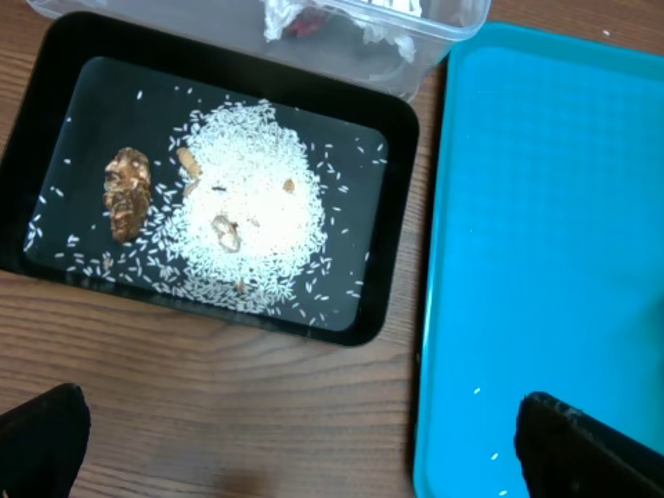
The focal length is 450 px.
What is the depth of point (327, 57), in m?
0.365
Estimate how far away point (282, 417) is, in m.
0.326
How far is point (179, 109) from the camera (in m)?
0.345
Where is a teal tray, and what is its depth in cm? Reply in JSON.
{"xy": [594, 136], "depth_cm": 39.4}
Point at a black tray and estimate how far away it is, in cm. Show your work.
Position in the image: (101, 54)
Endpoints: (13, 134), (400, 221)
Size in the image = √((400 − 13)² + (221 − 134)²) = 397 px
True size ≈ 27.2 cm
Distance = focal length × true size / size in the image = 450 × 27.2 / 397 = 30.8 cm
